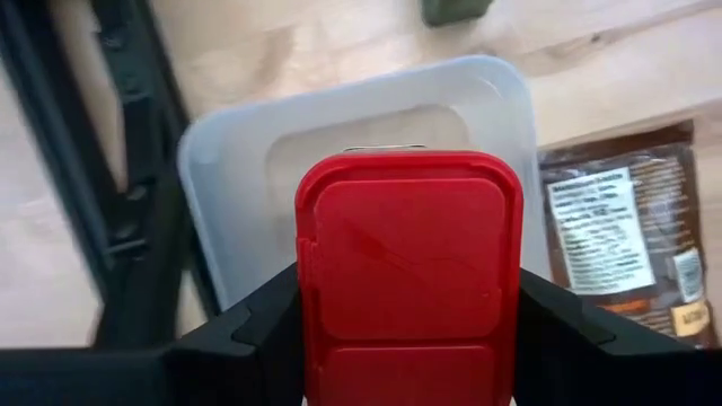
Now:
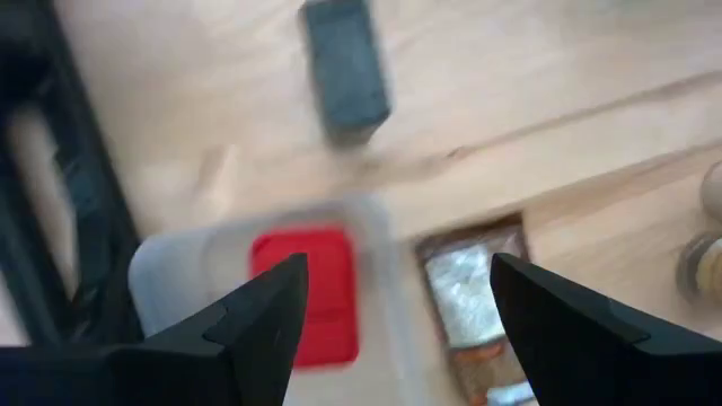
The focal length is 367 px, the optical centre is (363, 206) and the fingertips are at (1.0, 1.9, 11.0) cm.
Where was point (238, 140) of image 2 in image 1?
[311, 15]
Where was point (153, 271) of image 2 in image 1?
[210, 164]
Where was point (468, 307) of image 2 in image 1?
[602, 247]
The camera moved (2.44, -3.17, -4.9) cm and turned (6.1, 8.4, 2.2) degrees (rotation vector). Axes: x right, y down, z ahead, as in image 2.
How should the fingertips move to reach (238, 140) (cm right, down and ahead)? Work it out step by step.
Same point in image 1: (311, 15)
Lens distortion: small
With the camera's turn undone = (311, 15) rotated by (-6.1, -8.4, -2.2) degrees = (252, 60)
Shift in y = 60 − 140 = -80 px
Pixels from centre = 60 − 206 = -146 px
Depth = (focal length × move down − pixels from centre × move ahead) ÷ shift = (367 × (-3.17) − (-146) × (-4.9)) ÷ (-80) = (-1163.39 − 715.4) ÷ (-80) = -1878.79 ÷ (-80) = 23.5 cm
Right of the camera = (x − centre x) × depth ÷ focal length = (238 − 363) × 23.5 ÷ 367 = -8.0 cm
Down from the camera = (y − centre y) × depth ÷ focal length = (140 − 206) × 23.5 ÷ 367 = -4.2 cm
From the fingertips = (right, down, depth) − fingertips = (-8.0, -4.2, 23.5) − (1.0, 1.9, 11.0) = (-9.0, -6.1, 12.5) cm
Is that point where the fingertips would close? no
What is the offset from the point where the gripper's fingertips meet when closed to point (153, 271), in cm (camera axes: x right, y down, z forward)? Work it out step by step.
Same point in image 1: (210, 164)
Lens distortion: small
With the camera's turn undone = (210, 164) rotated by (-6.1, -8.4, -2.2) degrees = (142, 209)
Shift in y = 209 − 271 = -62 px
Pixels from centre = 209 − 206 = 3 px
Depth = (focal length × move down − pixels from centre × move ahead) ÷ shift = (367 × (-3.17) − 3 × (-4.9)) ÷ (-62) = (-1163.39 − (-14.7)) ÷ (-62) = -1148.69 ÷ (-62) = 18.5 cm
Right of the camera = (x − centre x) × depth ÷ focal length = (153 − 363) × 18.5 ÷ 367 = -10.6 cm
Down from the camera = (y − centre y) × depth ÷ focal length = (271 − 206) × 18.5 ÷ 367 = 3.3 cm
From the fingertips = (right, down, depth) − fingertips = (-10.6, 3.3, 18.5) − (1.0, 1.9, 11.0) = (-11.6, 1.4, 7.5) cm
Is that point where the fingertips would close? no
